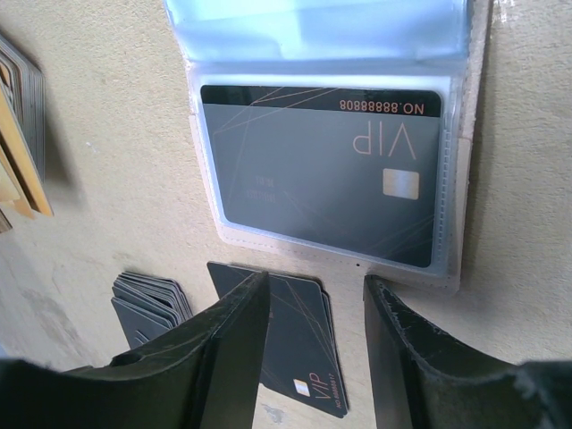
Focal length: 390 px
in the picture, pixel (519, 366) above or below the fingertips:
below
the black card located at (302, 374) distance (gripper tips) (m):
0.079
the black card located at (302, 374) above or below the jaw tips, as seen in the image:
below
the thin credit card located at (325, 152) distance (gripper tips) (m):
0.053
